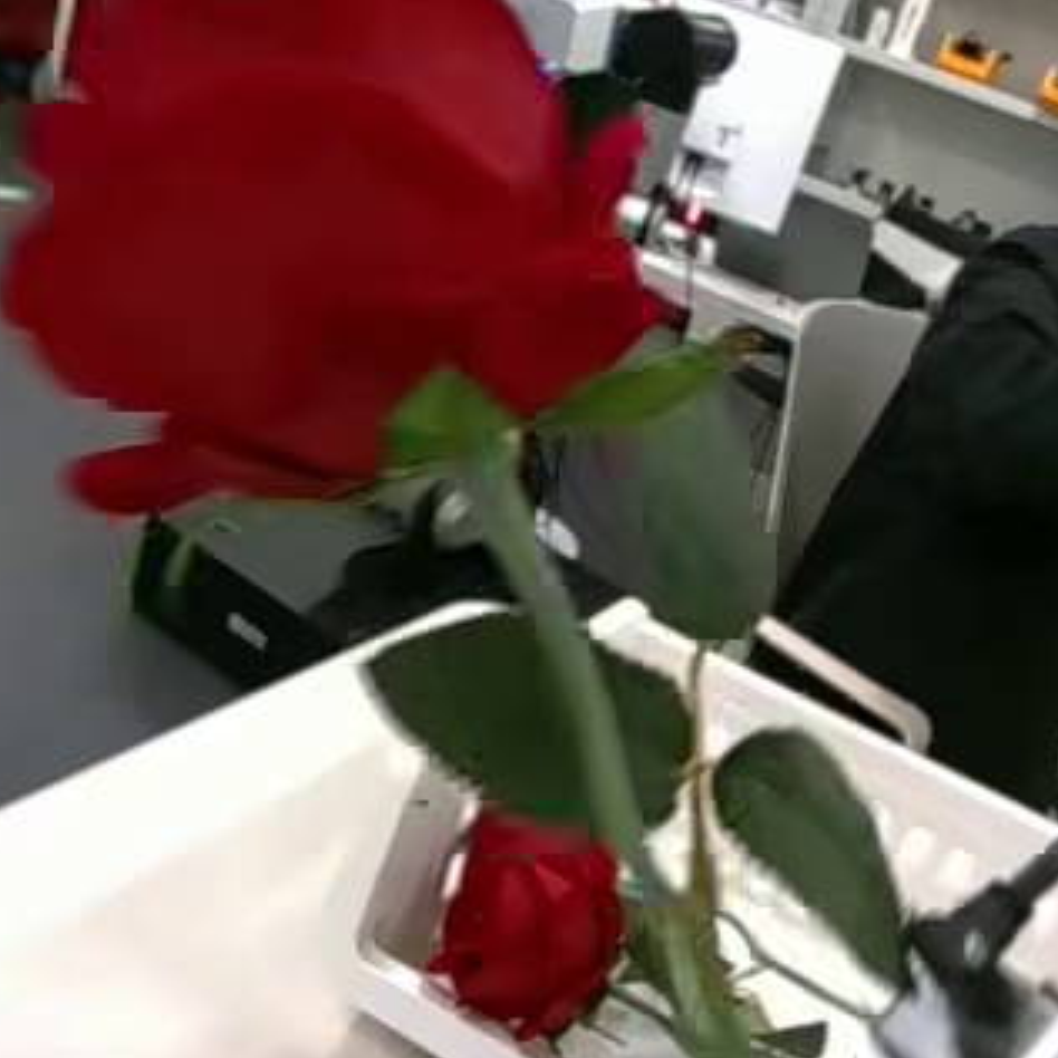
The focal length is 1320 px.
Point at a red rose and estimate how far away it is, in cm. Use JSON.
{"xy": [530, 929], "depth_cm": 51.2}
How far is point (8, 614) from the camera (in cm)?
212.8
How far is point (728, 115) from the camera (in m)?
2.824
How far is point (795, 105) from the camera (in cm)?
278.8
